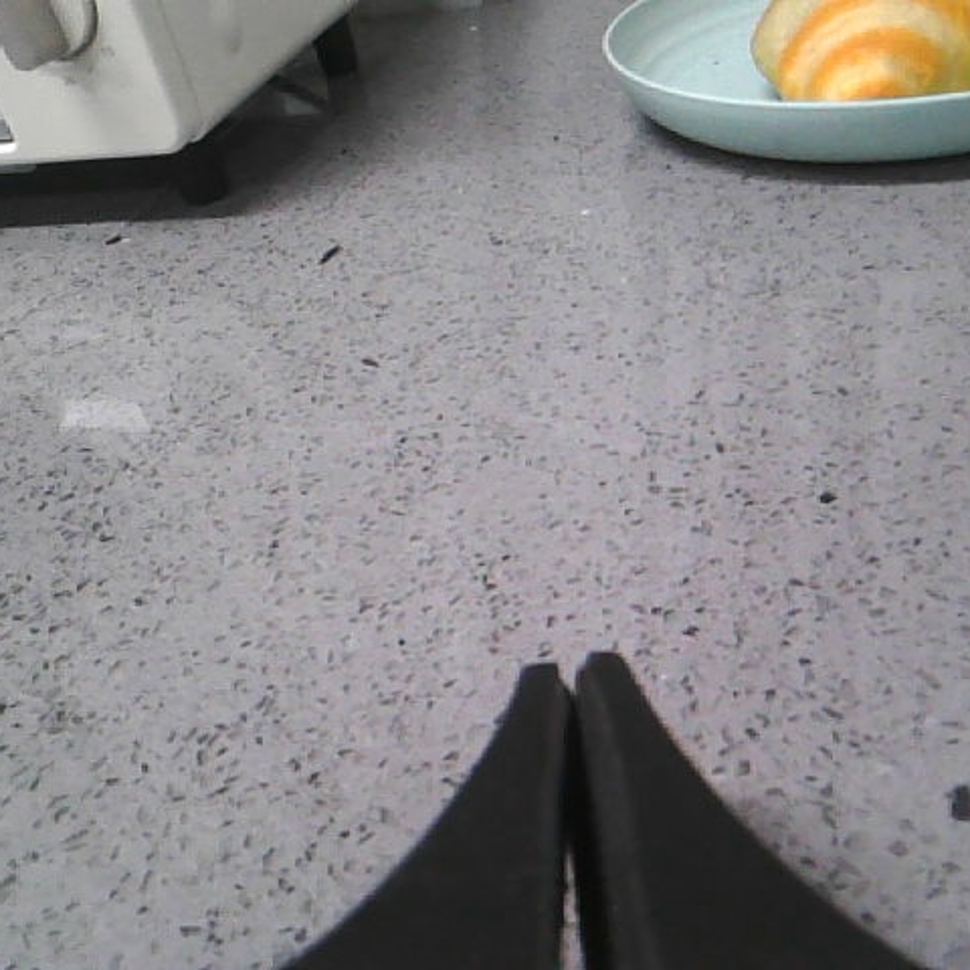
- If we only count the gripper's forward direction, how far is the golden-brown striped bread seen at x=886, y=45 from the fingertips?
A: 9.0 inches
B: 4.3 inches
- A
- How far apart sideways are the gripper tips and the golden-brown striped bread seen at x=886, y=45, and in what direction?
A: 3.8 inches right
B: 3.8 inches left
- A
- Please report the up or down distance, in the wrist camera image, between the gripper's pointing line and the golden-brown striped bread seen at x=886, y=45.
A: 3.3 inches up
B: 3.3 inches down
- A
